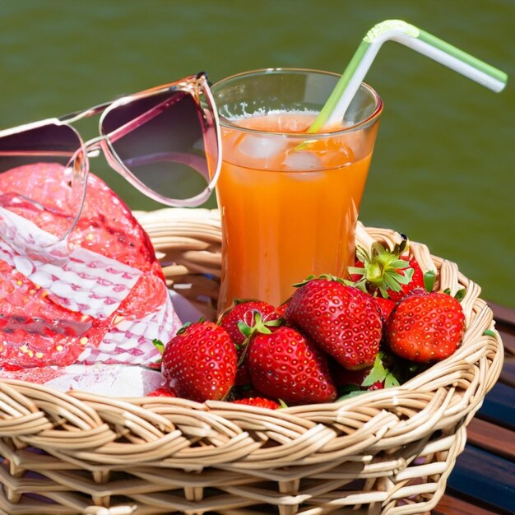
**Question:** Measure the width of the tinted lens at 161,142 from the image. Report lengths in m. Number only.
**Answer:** 0.058

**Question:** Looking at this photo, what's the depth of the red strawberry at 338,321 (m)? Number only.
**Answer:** 0.533

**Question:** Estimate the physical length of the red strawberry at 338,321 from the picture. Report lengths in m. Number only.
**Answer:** 0.044

